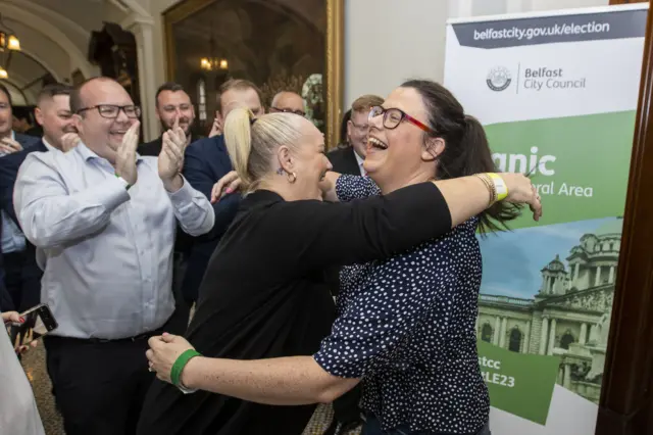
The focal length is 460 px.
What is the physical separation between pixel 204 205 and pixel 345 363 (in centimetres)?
110

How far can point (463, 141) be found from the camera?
1.14 meters

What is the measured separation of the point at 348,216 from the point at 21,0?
353 inches

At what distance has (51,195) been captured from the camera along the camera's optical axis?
4.94ft

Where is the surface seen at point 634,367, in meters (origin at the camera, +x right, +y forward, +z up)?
(1.39, 2.09, -0.67)

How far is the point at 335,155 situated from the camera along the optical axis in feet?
9.34

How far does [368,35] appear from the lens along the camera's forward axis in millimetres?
3166

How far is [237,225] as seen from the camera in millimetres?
1091

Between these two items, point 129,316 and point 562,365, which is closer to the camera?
point 129,316

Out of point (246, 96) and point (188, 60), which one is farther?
point (188, 60)

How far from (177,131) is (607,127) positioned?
1720mm

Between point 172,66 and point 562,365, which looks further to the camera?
point 172,66

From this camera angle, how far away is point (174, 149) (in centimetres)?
160

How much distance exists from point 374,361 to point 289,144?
0.62 metres

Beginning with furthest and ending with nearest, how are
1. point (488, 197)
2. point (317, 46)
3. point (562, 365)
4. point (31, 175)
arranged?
point (317, 46)
point (562, 365)
point (31, 175)
point (488, 197)

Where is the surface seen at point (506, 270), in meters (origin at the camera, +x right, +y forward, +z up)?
(0.85, 2.19, -0.25)

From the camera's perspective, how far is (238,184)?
1.65 metres

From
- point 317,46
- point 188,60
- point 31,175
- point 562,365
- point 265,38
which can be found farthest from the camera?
point 188,60

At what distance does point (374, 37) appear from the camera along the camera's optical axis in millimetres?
3133

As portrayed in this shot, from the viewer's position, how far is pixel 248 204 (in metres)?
1.12

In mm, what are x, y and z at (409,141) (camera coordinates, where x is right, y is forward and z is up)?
(194, 1085, 178)

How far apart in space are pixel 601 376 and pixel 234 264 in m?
1.88

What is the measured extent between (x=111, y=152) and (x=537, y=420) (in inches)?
87.4
